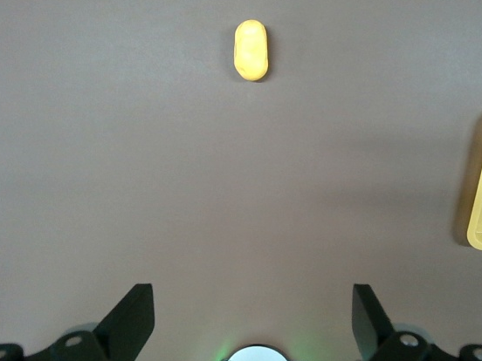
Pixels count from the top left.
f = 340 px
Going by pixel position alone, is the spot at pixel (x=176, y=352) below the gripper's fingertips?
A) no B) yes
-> B
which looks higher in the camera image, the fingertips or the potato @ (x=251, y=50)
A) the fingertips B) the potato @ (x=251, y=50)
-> B
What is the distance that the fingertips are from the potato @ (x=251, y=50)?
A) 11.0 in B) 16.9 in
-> B
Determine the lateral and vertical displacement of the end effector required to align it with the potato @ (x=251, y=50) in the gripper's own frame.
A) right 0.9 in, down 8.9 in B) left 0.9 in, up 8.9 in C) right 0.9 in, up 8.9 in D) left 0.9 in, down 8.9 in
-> B
